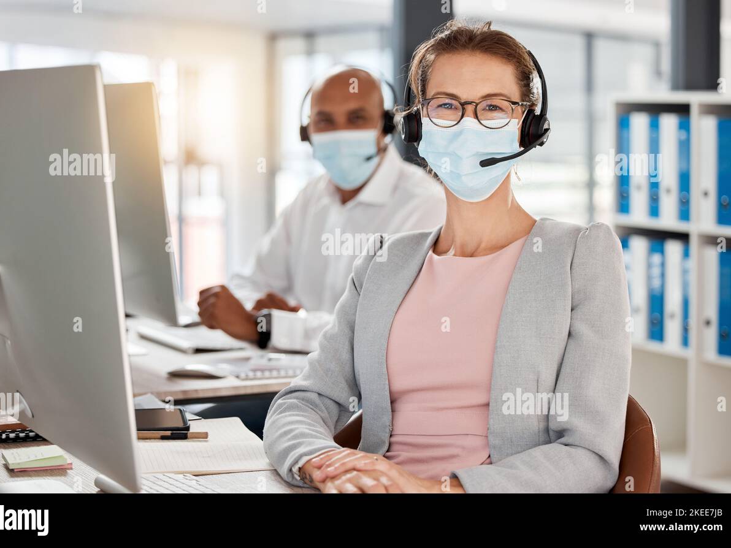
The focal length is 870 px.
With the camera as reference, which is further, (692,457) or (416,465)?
(692,457)

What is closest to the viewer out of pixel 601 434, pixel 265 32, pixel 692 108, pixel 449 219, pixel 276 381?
pixel 601 434

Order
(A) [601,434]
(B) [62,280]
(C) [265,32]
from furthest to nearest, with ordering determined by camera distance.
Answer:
(C) [265,32]
(A) [601,434]
(B) [62,280]

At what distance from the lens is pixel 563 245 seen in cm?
131

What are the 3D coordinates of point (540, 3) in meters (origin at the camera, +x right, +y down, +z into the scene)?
(1.37, -2.11, 6.82)

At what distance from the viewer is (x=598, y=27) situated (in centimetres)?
787

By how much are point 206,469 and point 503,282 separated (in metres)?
0.53

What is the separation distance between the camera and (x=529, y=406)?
1.25 m

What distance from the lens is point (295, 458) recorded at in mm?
1211

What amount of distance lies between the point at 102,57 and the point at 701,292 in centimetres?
563

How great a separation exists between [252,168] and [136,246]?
265 inches

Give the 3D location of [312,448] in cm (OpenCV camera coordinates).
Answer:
(-7, 25, 122)

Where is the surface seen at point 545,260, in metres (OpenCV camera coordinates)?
(0.27, -0.02, 1.31)

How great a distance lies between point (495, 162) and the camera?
1.41m

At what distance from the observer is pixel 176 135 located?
7.99m

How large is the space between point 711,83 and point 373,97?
1708 millimetres

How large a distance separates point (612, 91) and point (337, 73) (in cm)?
620

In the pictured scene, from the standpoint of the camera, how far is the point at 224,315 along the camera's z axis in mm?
2230

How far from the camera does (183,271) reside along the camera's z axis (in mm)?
7948

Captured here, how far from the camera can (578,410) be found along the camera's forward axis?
1.20 metres

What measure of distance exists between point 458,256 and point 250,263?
61.1 inches

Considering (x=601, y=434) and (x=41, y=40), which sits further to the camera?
(x=41, y=40)

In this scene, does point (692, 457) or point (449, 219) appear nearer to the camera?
point (449, 219)
